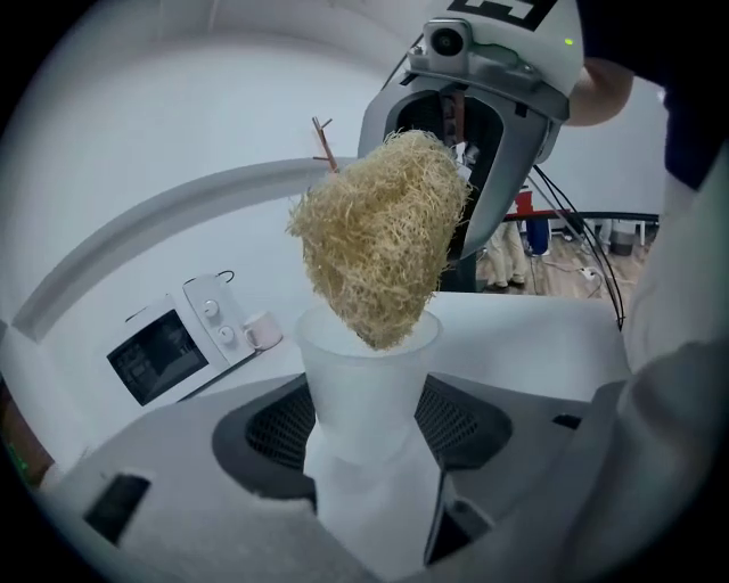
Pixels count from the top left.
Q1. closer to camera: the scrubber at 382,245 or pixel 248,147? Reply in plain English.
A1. Comparing the scrubber at 382,245 and pixel 248,147, the smaller distance from the camera belongs to the scrubber at 382,245.

